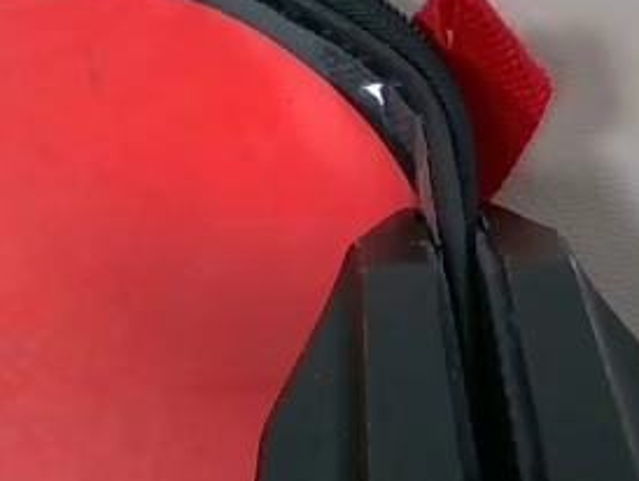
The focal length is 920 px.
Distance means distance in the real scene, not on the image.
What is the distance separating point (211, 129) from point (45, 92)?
0.088 ft

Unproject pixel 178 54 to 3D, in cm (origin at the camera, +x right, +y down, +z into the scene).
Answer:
(-1.9, -2.5, 12.2)

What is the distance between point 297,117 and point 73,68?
0.04 m

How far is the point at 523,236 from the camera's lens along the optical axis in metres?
0.08

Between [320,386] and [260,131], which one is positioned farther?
[260,131]

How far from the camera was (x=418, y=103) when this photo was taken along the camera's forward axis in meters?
0.10

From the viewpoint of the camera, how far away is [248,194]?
0.376 ft

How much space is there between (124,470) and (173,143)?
0.04 m

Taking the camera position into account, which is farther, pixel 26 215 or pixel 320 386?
pixel 26 215

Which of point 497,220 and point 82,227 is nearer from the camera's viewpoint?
point 497,220

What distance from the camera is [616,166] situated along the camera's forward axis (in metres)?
0.12

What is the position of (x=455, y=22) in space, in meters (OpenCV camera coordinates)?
(0.016, -0.026, 0.107)

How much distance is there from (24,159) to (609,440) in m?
0.09

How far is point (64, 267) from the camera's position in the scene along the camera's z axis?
0.399 ft

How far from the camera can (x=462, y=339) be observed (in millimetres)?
77

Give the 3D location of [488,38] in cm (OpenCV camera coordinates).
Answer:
(2.0, -2.3, 10.5)

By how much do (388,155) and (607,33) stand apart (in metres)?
0.04

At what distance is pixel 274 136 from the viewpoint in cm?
11.5

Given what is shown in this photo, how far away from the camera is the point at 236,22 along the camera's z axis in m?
0.12

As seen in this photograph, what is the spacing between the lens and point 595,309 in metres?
0.07

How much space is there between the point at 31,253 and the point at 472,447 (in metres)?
0.08
